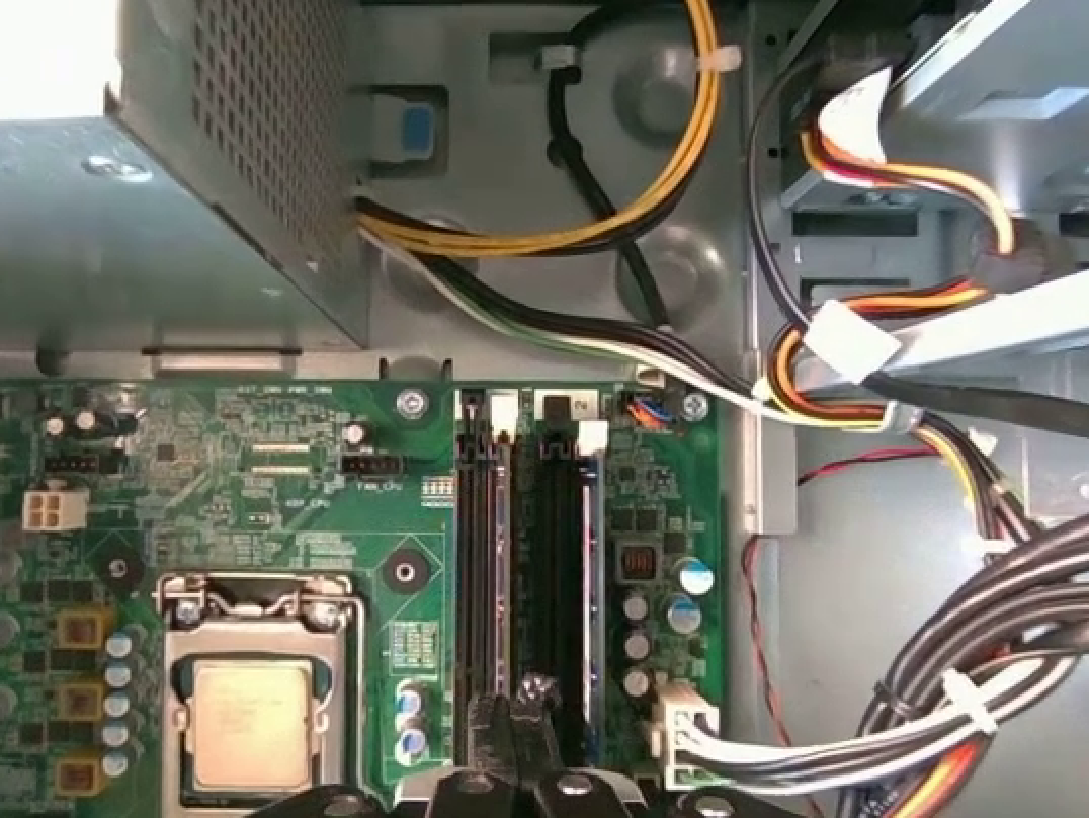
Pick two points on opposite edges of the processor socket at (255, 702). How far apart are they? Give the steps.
Physical size ≈ 4.8 cm
Edges: (163, 705), (355, 700)
Size in the image = √((355 - 163)² + (705 - 700)²) = 192 px
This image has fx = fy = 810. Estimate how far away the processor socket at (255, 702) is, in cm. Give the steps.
Distance from the camera = focal length × physical size / size in the image = 810 × 4.8 / 192 = 20.2 cm
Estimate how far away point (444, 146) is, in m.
0.22
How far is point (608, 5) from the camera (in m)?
0.22
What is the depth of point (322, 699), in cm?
20.1
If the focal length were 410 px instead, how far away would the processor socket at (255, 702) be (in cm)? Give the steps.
Distance from the camera = focal length × physical size / size in the image = 410 × 4.8 / 192 = 10.2 cm
